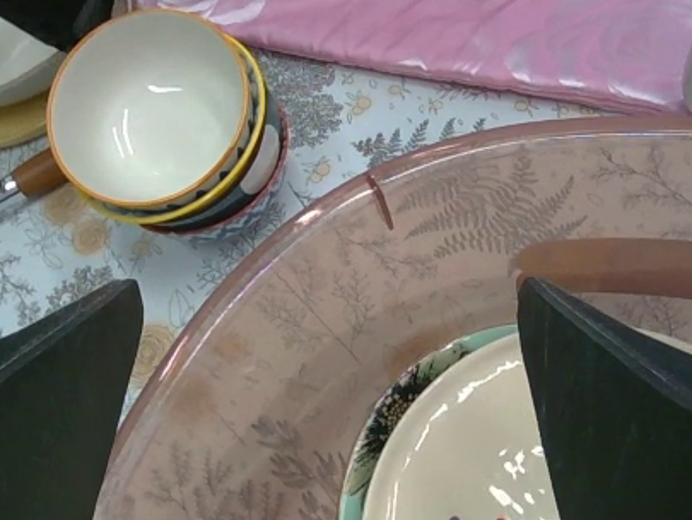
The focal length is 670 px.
Estimate the distance that separates the stacked brown-patterned bowls at (149, 118) and the mint-green plate at (359, 478). Answer in metres.
Answer: 0.227
how far point (629, 399) from point (41, 135)
Answer in metres.
Answer: 0.521
Need depth of the mint-green plate at (359, 478) from the camera. Answer in metres.
Answer: 0.336
please estimate depth for the stacked brown-patterned bowls at (149, 118)
Answer in metres.
Answer: 0.380
Tell me the distance from the viewpoint to point (629, 399). Answer in metres.
Answer: 0.095
Need to know the nearer one: point (414, 341) or point (190, 366).
Answer: point (190, 366)
Say which is more distant from the camera: point (448, 195) or point (545, 517).
Answer: point (545, 517)
From this vantage point, how far off is point (41, 135)? Answer in metres.
Answer: 0.518
